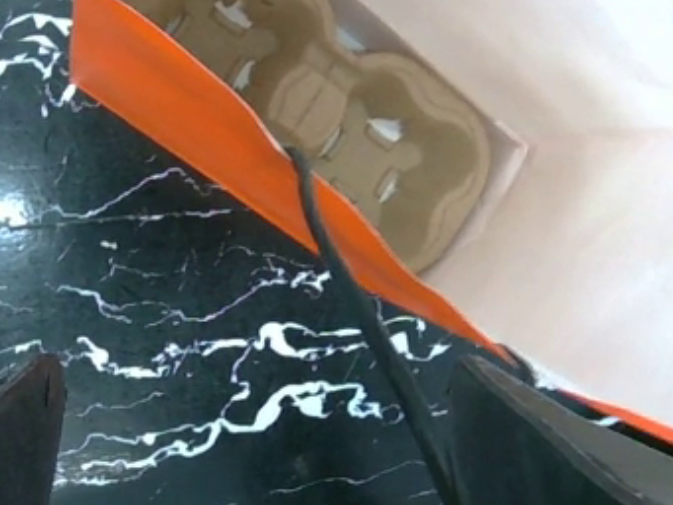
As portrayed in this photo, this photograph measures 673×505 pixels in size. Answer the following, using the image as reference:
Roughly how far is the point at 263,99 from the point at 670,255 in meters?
0.21

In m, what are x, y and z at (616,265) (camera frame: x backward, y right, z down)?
(-0.311, 0.108, 0.005)

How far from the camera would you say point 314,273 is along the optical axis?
17.79 inches

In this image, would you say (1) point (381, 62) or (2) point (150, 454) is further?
(2) point (150, 454)

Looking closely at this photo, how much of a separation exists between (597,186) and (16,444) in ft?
0.97

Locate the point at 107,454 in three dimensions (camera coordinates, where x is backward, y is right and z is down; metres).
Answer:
(-0.427, -0.130, 0.115)

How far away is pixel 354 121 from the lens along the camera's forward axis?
42.2cm

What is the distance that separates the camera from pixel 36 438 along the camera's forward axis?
0.408 ft

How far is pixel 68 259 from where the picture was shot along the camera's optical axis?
40.5 centimetres

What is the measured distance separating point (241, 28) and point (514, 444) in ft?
1.12

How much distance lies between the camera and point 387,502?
49.1 cm

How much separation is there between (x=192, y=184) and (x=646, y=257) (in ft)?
0.76

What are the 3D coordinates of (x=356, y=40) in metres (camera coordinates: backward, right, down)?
(-0.414, 0.010, -0.112)

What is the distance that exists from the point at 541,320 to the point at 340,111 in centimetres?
15.0

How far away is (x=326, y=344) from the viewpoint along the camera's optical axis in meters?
0.46

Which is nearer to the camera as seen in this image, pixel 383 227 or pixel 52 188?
pixel 52 188

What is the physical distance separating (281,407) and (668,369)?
0.25 m

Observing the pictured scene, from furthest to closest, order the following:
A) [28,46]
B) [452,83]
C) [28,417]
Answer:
[452,83], [28,46], [28,417]

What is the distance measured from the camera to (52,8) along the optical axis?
0.39m

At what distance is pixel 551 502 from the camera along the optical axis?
9.7 centimetres

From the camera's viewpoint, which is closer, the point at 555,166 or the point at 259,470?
the point at 555,166

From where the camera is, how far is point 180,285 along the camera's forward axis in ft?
1.40

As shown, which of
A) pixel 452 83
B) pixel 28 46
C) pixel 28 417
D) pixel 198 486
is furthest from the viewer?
pixel 198 486
